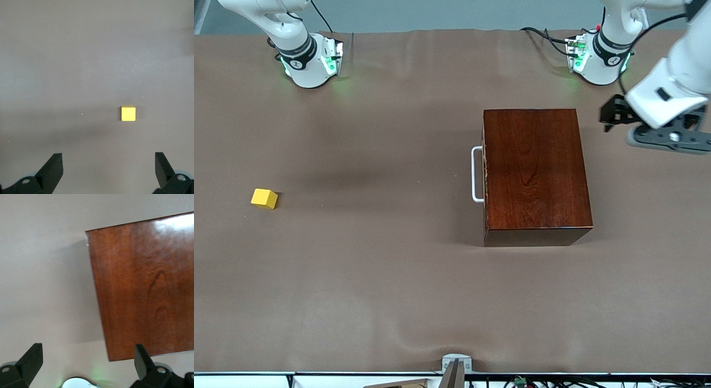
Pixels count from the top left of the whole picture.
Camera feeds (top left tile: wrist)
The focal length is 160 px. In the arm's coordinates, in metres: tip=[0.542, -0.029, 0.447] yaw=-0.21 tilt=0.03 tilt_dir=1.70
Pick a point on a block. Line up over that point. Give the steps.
Block: at (128, 113)
Going straight down, the gripper lands at: (116, 103)
Gap right in the picture ≈ 0.044 m
Gap up in the picture ≈ -0.033 m
Picture right, in the arm's axes = (cos(yaw), sin(yaw)) = (cos(-0.21), sin(-0.21)) = (0.978, -0.208)
Picture up, in the arm's axes = (-sin(yaw), cos(yaw)) = (0.208, 0.978)
Move = gap right * picture right + gap up * picture up = 0.044 * (0.978, -0.208) + (-0.033) * (0.208, 0.978) = (0.036, -0.041) m
Goal = tip + move = (0.542, -0.029) + (0.036, -0.041) = (0.578, -0.070) m
Length of the move = sqrt(0.036^2 + (-0.041)^2) = 0.055 m
Lined up already (within 0.02 m)? 0.055 >= 0.02, so no
